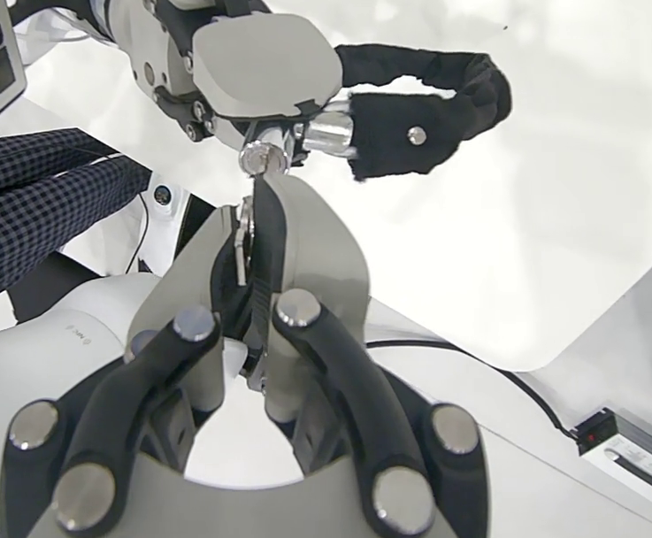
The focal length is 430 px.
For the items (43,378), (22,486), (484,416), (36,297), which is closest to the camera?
(22,486)

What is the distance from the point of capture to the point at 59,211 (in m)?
0.960

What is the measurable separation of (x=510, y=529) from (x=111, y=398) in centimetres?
199.6

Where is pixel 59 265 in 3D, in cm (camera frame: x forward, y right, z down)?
(108.8, -73.8, -0.1)

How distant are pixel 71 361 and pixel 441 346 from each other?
1.081 m

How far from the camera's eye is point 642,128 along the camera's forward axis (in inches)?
15.33

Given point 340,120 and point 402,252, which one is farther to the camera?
point 402,252

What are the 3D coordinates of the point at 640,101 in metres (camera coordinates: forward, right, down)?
(0.378, 0.278, -0.147)

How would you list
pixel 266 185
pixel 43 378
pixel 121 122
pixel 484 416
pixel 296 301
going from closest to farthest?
1. pixel 296 301
2. pixel 266 185
3. pixel 43 378
4. pixel 121 122
5. pixel 484 416

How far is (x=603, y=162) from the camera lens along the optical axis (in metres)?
0.414

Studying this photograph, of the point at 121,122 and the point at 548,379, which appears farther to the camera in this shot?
the point at 548,379

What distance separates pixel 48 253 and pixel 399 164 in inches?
44.28

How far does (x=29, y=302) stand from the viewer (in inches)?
47.65

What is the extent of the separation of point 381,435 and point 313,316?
26 millimetres

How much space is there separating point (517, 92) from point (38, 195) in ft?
3.374

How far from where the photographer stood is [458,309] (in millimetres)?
553

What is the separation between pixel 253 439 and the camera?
1.851 m

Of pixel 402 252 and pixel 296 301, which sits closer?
pixel 296 301

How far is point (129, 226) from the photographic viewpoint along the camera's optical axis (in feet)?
4.783

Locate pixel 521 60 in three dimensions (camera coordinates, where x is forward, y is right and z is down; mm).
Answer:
(391, 184, -194)

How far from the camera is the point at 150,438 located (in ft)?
0.229

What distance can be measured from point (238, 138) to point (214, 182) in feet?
1.404

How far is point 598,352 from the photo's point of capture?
1.261 meters
